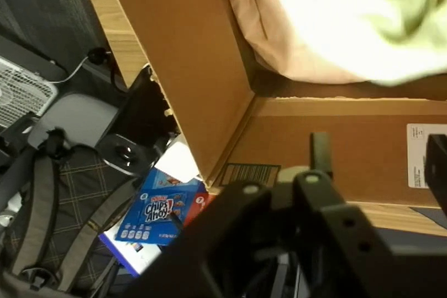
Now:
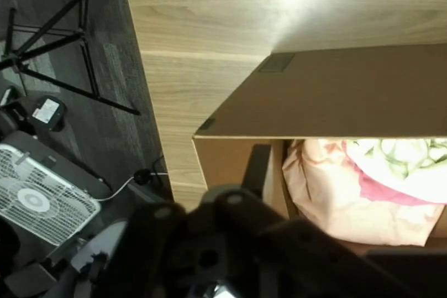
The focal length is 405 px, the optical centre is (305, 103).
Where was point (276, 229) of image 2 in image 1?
on the gripper
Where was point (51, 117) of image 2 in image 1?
out of view
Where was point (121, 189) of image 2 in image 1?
[77, 71]
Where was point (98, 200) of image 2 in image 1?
[53, 83]
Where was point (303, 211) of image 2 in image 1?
[258, 50]
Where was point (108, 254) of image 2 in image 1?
[65, 129]
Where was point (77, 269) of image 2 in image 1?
[35, 146]
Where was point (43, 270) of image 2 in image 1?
out of view
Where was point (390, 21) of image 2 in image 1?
out of view
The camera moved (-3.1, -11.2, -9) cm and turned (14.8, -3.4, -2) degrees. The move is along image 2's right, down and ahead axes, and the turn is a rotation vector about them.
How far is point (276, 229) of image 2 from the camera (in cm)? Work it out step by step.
Match in image 1: it moves with the camera, so can't triangulate
Depth by eye ≈ 9.3 cm
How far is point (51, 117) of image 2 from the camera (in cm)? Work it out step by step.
Match in image 1: out of view, so can't triangulate
Depth by eye ≈ 178.6 cm
